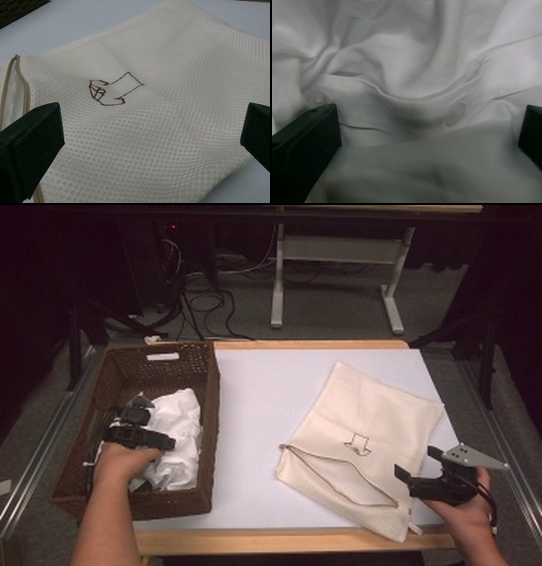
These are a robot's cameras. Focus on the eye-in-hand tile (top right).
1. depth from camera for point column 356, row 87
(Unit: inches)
Maybe 3.7 in.
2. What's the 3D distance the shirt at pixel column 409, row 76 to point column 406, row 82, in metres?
Straight line: 0.003 m.
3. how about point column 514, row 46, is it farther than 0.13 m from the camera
no
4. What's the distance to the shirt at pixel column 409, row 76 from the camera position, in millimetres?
93 mm.
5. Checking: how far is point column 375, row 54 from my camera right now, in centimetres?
Roughly 9.3 cm from the viewpoint.
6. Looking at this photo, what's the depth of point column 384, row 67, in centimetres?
9.3 cm or so.
